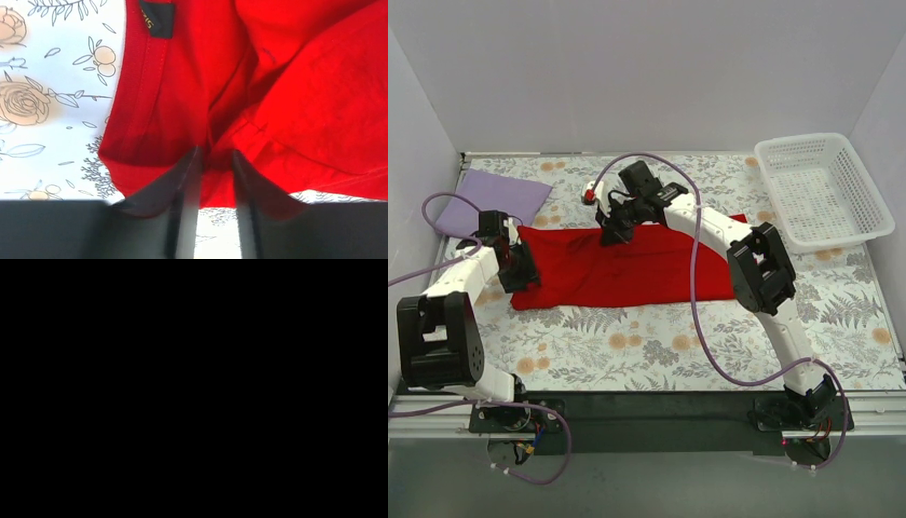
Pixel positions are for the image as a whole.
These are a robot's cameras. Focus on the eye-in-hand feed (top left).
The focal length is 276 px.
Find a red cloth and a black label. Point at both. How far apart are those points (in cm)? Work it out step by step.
Red cloth: pixel (314, 76), depth ≈ 15.3 cm
Black label: pixel (154, 22), depth ≈ 12.9 cm
Difference in the image plane ≈ 8.7 cm
Depth difference = 15.3 − 12.9 = 2.4 cm
Total distance = √(difference in the image plane² + depth difference²) = √(8.7² + 2.4²) = 9.0 cm
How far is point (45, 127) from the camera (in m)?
0.152
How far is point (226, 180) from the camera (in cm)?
16.9
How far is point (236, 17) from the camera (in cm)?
13.6
